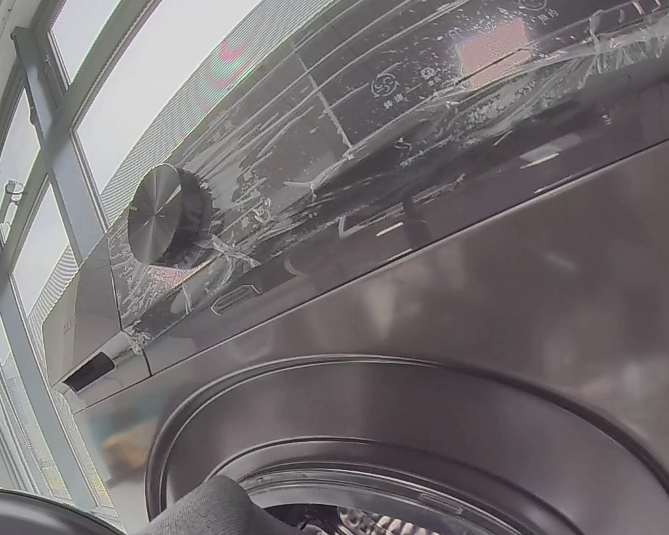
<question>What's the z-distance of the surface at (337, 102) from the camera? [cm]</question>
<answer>14.8 centimetres</answer>
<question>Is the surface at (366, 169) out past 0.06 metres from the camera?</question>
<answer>yes</answer>
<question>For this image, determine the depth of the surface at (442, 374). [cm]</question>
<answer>14.3 centimetres</answer>
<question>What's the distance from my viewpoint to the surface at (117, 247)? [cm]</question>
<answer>22.1 centimetres</answer>
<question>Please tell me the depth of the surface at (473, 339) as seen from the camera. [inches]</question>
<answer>5.3 inches</answer>
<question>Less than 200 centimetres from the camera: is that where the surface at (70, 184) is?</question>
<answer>yes</answer>
